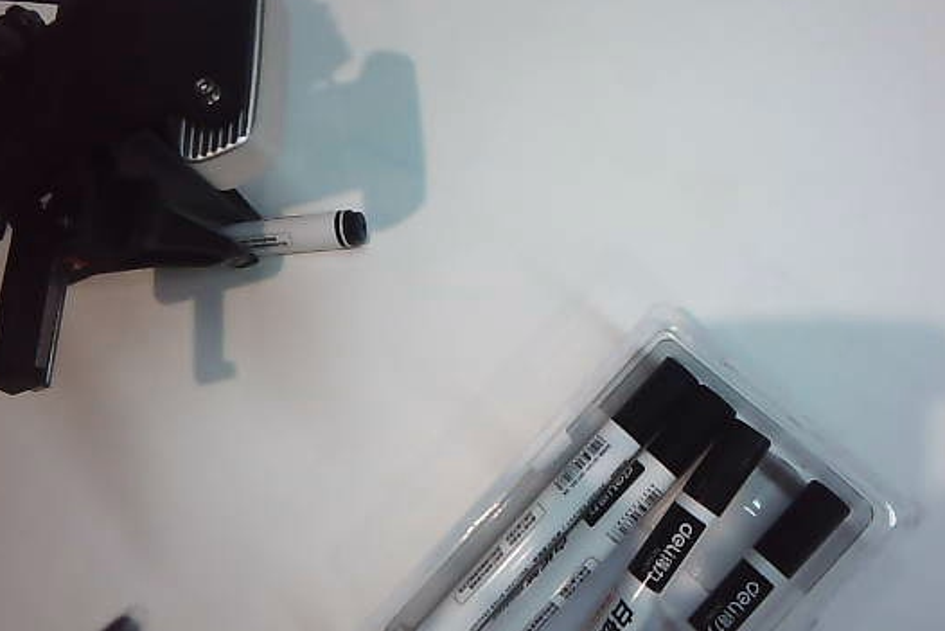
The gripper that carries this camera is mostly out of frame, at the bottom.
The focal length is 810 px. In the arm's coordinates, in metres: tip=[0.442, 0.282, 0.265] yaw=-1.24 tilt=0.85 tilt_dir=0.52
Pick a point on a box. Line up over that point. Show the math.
Box: pixel (872, 498)
Going straight down, the gripper lands at: (574, 564)
Error right in the picture ≈ 0.100 m
Error up in the picture ≈ 0.024 m
Picture right, in the arm's axes = (cos(yaw), sin(yaw)) = (cos(-1.24), sin(-1.24)) = (0.325, -0.946)
Picture up, in the arm's axes = (-sin(yaw), cos(yaw)) = (0.946, 0.325)
Move = error right · picture right + error up · picture up = 0.100 · (0.325, -0.946) + 0.024 · (0.946, 0.325) = (0.055, -0.087) m
Target = tip + move = (0.442, 0.282) + (0.055, -0.087) = (0.497, 0.195) m
Length of the move = √(0.055² + (-0.087)²) = 0.103 m
Lined up before the move (within 0.02 m)? 0.103 ≥ 0.02, so no
